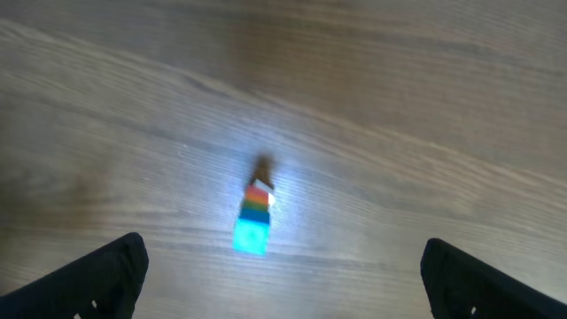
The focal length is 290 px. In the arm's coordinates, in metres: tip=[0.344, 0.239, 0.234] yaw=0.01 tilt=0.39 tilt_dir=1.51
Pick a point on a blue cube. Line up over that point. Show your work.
Blue cube: pixel (251, 230)
Spot straight below the gripper: (278, 164)
Offset right in the picture ≈ -0.021 m
Offset up in the picture ≈ -0.038 m
Picture right, in the arm's axes = (cos(yaw), sin(yaw)) = (cos(0.01), sin(0.01)) = (1.000, 0.010)
Picture up, in the arm's axes = (-sin(yaw), cos(yaw)) = (-0.010, 1.000)
Move = offset right × picture right + offset up × picture up = -0.021 × (1.000, 0.010) + (-0.038) × (-0.010, 1.000) = (-0.021, -0.038) m
Target = tip + move = (0.344, 0.239) + (-0.021, -0.038) = (0.323, 0.201) m
Distance to move = √((-0.021)² + (-0.038)²) = 0.043 m
Already lined up (within 0.02 m)? 0.043 ≥ 0.02, so no
